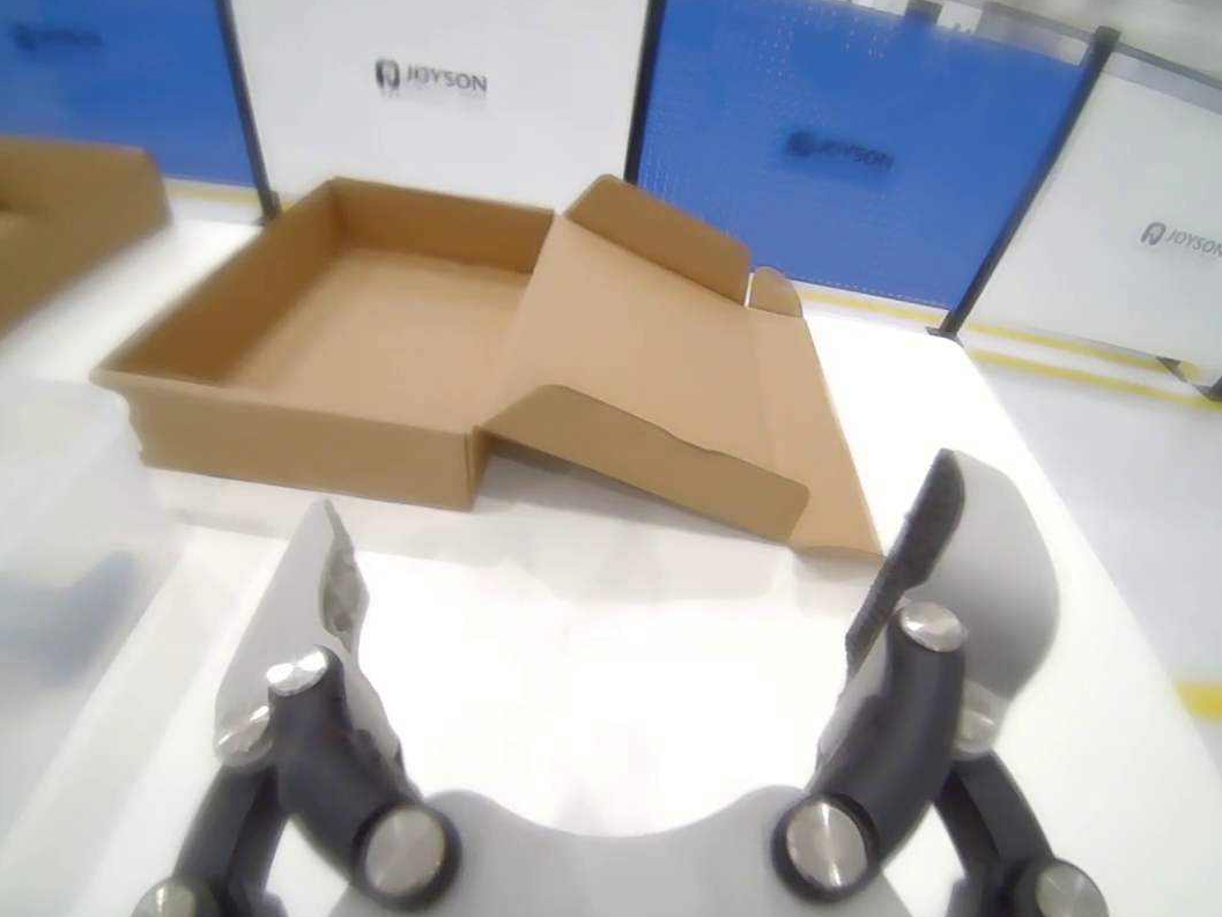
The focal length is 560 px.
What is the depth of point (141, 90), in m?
2.041
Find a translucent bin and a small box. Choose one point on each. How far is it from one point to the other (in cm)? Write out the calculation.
Translucent bin: pixel (37, 523), depth ~ 19.9 cm
Small box: pixel (382, 332), depth ~ 45.6 cm
Gap in the image plane ~ 13.8 cm
Depth gap = 45.6 - 19.9 = 25.7 cm
Straight-line distance = sqrt(gap in the image plane**2 + depth gap**2) = sqrt(13.8**2 + 25.7**2) = 29.2 cm
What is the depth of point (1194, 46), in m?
1.703
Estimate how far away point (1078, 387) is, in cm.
236.3
